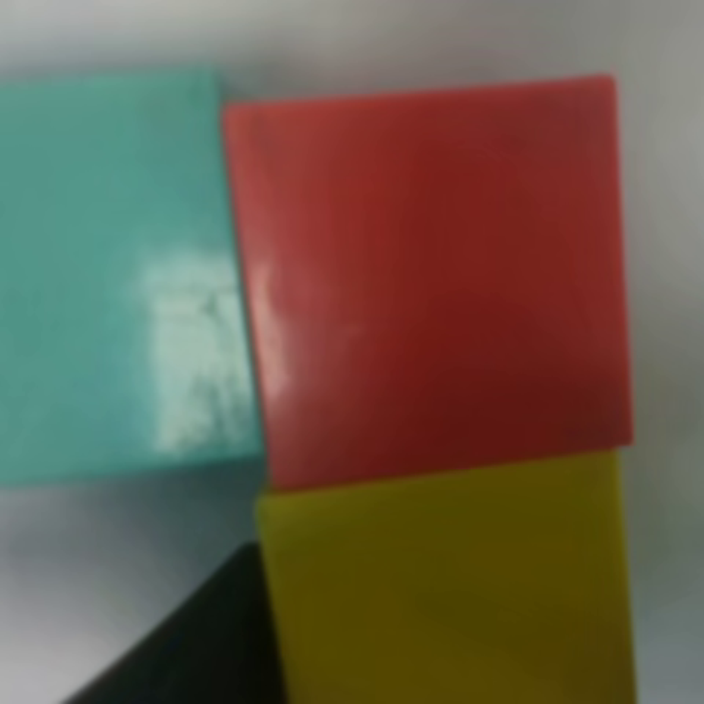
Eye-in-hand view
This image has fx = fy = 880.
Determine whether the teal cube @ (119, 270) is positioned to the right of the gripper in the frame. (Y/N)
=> N
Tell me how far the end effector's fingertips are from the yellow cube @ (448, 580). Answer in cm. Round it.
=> 2 cm away.
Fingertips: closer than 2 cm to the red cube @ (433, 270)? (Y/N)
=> N
